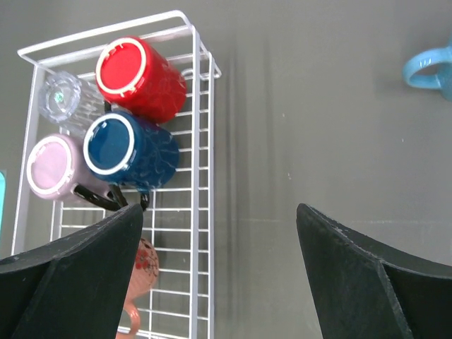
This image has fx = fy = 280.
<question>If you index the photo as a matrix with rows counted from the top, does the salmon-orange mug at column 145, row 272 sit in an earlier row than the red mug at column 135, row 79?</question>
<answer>No.</answer>
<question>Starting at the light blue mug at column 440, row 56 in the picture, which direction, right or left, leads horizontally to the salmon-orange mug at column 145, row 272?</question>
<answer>Left.</answer>
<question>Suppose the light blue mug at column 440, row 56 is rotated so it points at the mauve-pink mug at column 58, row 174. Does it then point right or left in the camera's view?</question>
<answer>Left.</answer>
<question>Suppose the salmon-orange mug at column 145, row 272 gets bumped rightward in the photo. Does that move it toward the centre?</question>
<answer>Yes.</answer>
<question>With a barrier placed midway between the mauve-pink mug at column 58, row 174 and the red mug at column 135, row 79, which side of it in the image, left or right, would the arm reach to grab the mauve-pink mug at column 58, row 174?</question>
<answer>Left.</answer>
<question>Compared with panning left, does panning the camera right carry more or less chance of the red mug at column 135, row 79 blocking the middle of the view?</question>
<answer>Less.</answer>
